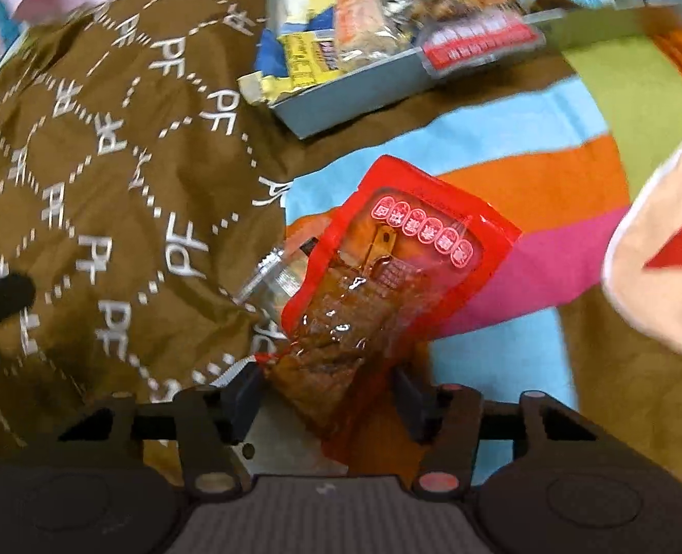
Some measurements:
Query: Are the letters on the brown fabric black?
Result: No, the letters on the brown fabric are white.
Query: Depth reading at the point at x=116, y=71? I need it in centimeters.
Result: approx. 22.6 cm
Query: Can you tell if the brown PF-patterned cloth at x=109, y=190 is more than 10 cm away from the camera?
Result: yep
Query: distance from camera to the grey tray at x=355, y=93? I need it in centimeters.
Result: approx. 20.7 cm
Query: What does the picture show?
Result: A black gripper is over a red-edged clear food packet with brown contents, lying on a colourful patterned cloth near a grey container of other packets.
